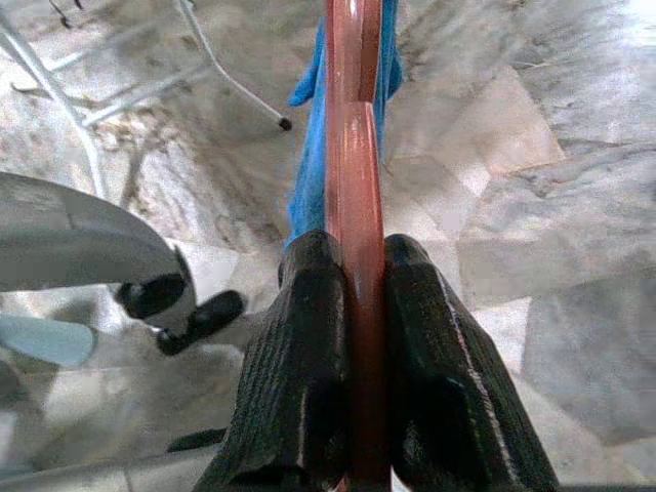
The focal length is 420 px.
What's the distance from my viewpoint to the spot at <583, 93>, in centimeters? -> 105.1 centimeters or so.
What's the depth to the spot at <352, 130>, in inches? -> It's about 3.8 inches away.
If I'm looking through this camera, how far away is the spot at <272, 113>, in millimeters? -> The spot at <272, 113> sits about 999 millimeters away.
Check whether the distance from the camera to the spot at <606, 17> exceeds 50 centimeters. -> yep
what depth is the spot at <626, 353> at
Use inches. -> Roughly 31.4 inches.
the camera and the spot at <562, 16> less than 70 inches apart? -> yep
